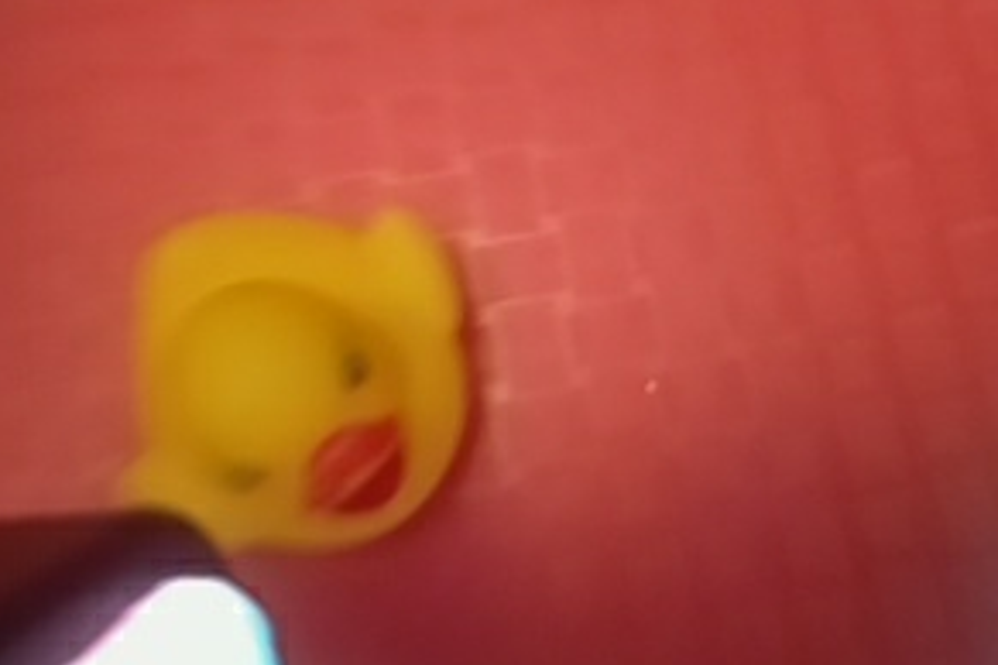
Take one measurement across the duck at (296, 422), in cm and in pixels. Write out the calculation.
Real size ≈ 3.1 cm
Opposite edges: (292, 216), (299, 548)
Apparent size = √((299 - 292)² + (548 - 216)²) = 332 px
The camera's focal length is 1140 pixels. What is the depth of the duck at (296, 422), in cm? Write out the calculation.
Depth = focal length · real size / apparent size = 1140 · 3.1 / 332 = 10.6 cm
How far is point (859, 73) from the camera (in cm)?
12.7
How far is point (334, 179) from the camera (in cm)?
12.2
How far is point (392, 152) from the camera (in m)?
0.12
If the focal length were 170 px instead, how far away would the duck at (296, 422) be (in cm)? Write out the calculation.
Depth = focal length · real size / apparent size = 170 · 3.1 / 332 = 1.6 cm
